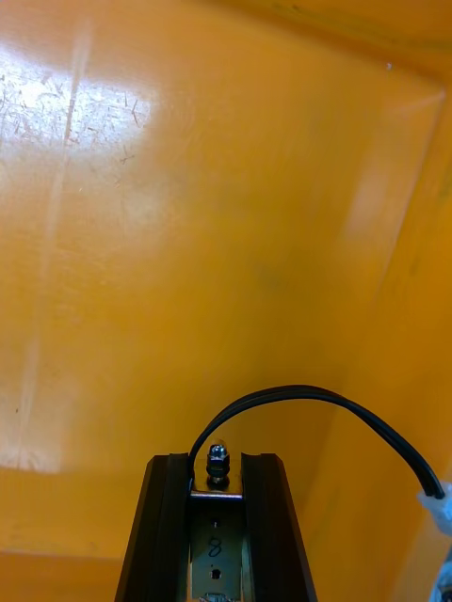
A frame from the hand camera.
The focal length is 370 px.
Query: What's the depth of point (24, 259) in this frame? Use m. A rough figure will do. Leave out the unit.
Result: 0.16
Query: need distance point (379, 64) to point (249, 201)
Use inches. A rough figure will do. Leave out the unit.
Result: 3
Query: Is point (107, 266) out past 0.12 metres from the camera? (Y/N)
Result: Y
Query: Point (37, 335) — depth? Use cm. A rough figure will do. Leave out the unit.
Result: 16
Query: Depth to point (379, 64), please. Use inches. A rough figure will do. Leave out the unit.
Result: 6
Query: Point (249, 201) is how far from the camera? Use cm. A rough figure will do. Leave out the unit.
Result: 16
